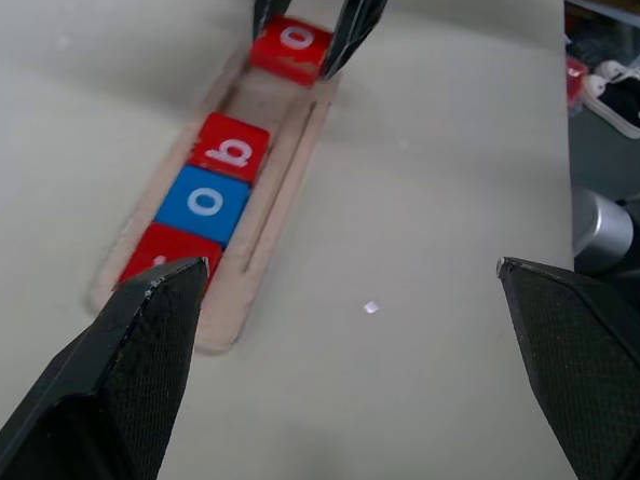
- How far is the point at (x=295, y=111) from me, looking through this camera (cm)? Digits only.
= 21.8
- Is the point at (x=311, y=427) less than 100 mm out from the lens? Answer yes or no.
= No.
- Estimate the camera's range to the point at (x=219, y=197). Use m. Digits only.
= 0.183
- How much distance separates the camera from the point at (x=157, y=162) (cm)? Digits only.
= 19.4
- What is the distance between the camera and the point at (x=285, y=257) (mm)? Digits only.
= 183
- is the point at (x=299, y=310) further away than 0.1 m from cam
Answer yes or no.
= Yes.
